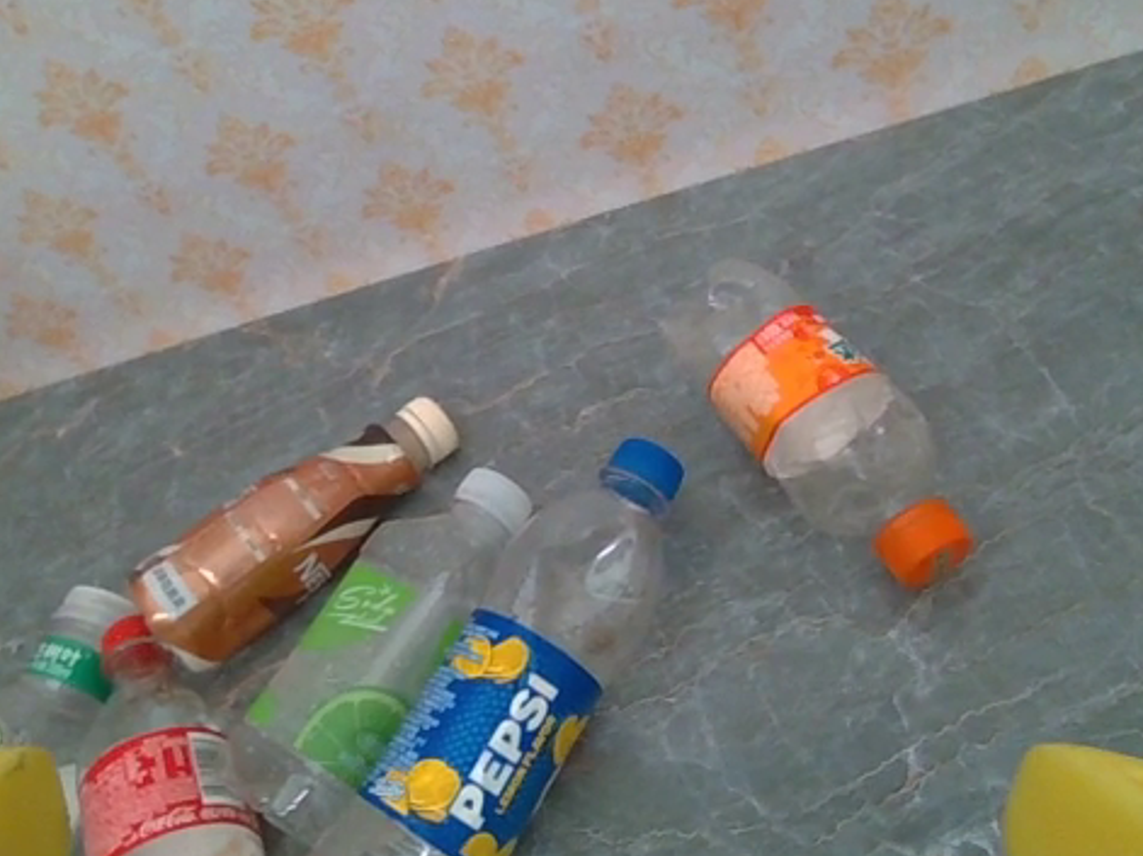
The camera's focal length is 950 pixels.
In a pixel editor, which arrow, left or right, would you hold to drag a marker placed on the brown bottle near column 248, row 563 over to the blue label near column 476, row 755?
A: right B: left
A
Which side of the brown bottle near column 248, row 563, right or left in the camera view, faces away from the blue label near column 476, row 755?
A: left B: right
A
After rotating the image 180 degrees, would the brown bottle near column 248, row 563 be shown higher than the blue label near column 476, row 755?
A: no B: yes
A
